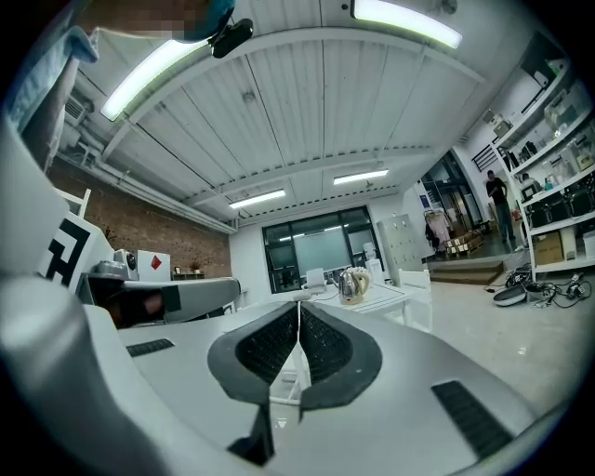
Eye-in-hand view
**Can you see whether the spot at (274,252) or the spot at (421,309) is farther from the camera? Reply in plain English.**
Of the spot at (274,252) and the spot at (421,309), the more remote from the camera is the spot at (274,252).

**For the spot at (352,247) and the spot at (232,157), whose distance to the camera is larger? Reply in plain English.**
Looking at the spot at (352,247) and the spot at (232,157), the one further back is the spot at (352,247).

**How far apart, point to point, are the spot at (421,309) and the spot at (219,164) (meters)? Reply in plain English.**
Taking depth into account, the spot at (421,309) and the spot at (219,164) are 2.98 m apart.

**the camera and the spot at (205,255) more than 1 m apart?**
yep

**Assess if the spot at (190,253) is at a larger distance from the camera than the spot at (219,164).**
yep

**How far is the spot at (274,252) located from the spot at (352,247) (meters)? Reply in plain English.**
The distance separating the spot at (274,252) and the spot at (352,247) is roughly 2.48 m.

